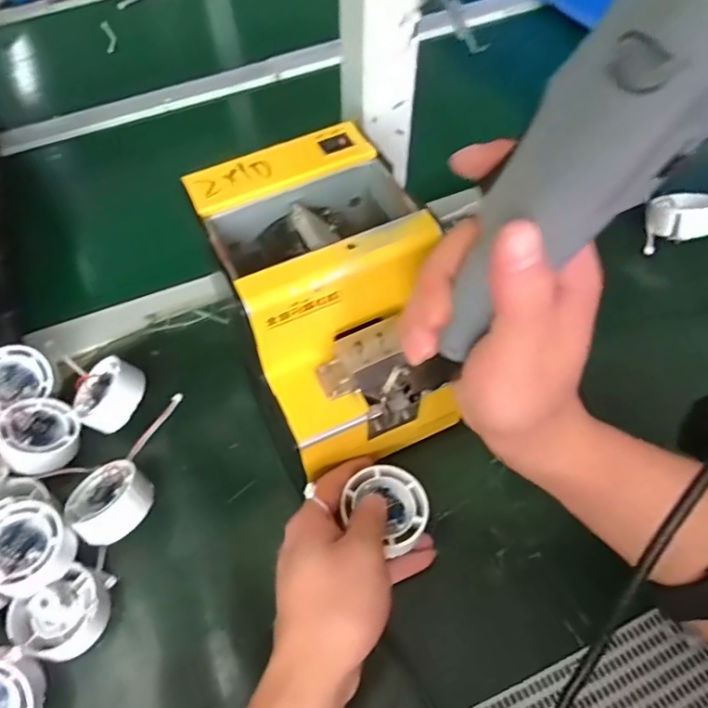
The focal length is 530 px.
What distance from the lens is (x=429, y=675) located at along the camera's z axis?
0.302 metres

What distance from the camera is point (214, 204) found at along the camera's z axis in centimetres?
32.8

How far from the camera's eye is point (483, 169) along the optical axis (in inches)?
8.31

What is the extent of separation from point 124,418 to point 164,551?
0.102 metres

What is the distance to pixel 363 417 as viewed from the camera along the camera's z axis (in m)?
0.322

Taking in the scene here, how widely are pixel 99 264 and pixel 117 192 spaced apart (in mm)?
153

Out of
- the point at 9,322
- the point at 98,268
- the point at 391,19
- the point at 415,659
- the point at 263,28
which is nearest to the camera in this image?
the point at 415,659

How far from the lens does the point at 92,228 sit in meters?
1.070

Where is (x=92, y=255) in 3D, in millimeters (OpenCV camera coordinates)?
(-538, -201, 1073)

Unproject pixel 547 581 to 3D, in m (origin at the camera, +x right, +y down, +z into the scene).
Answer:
(0.121, 0.144, 0.334)

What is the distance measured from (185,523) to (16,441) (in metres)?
0.133

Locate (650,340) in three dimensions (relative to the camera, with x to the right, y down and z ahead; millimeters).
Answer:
(269, -11, 505)

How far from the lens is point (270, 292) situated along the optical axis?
290 mm

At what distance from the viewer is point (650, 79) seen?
0.470 feet

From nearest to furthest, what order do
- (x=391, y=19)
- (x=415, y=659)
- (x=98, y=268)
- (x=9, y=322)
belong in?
(x=415, y=659)
(x=391, y=19)
(x=9, y=322)
(x=98, y=268)

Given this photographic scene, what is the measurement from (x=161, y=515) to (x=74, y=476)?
7.2 cm

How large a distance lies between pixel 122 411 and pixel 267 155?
208mm

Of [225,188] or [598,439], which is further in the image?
[225,188]

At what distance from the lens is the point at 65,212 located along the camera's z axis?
102.2 centimetres

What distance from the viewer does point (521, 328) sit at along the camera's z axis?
0.639 ft

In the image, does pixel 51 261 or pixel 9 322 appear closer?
pixel 9 322

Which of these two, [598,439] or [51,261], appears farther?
[51,261]

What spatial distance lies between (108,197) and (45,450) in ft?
2.836
